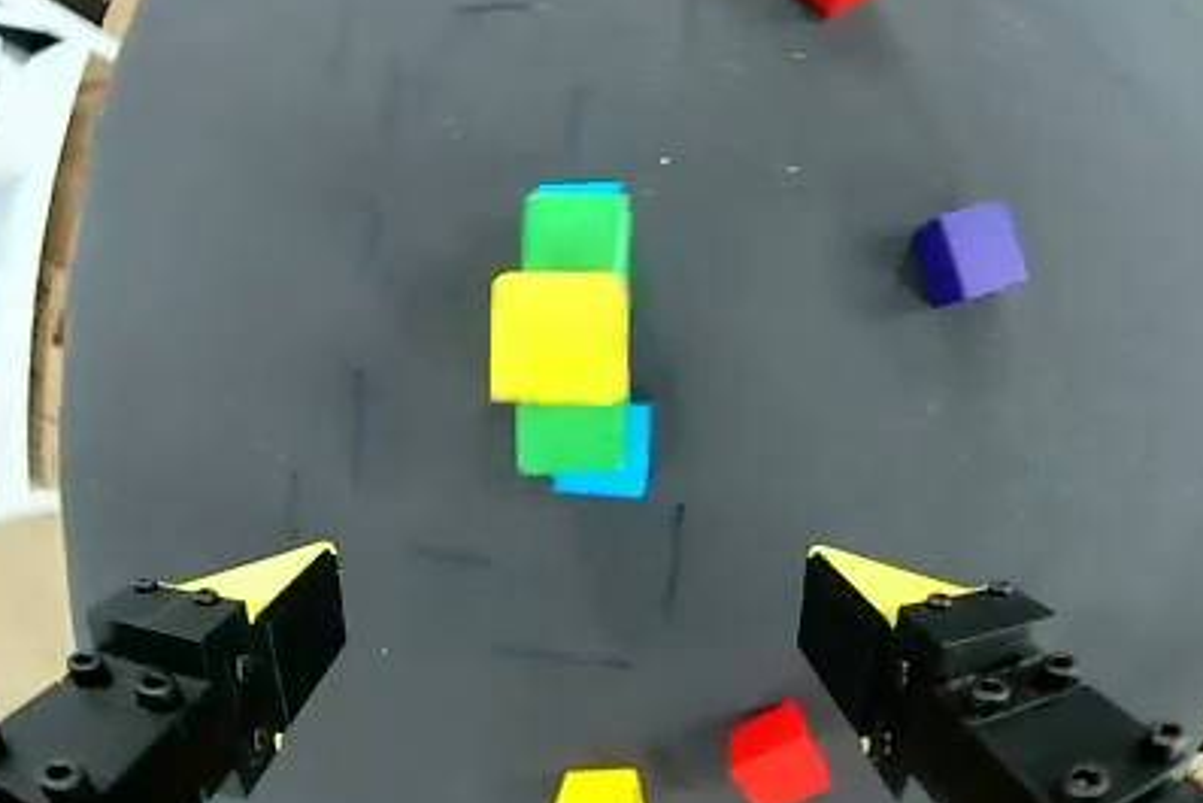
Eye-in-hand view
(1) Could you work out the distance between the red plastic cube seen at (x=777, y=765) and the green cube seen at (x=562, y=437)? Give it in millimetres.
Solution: ~150 millimetres.
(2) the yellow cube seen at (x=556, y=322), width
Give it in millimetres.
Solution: ~32 millimetres.
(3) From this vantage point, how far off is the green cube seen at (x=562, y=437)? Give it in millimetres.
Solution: ~176 millimetres.
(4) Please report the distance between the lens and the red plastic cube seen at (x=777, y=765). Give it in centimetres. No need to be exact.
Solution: ~18 centimetres.
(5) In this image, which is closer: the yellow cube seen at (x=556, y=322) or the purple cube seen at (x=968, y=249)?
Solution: The yellow cube.
